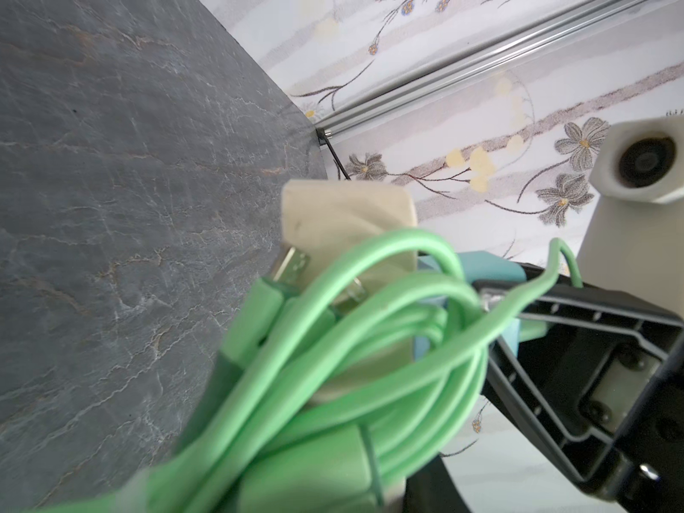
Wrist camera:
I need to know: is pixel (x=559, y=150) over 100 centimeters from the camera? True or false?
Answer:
false
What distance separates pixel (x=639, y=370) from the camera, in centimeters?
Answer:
About 9.1 centimeters.
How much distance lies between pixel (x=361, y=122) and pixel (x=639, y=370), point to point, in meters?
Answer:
Estimated: 0.650 meters.
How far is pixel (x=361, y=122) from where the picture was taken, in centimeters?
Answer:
I'd estimate 65.2 centimeters.
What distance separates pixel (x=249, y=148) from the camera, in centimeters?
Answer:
About 35.0 centimeters from the camera.
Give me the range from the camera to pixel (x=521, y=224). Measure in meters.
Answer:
0.574 meters.
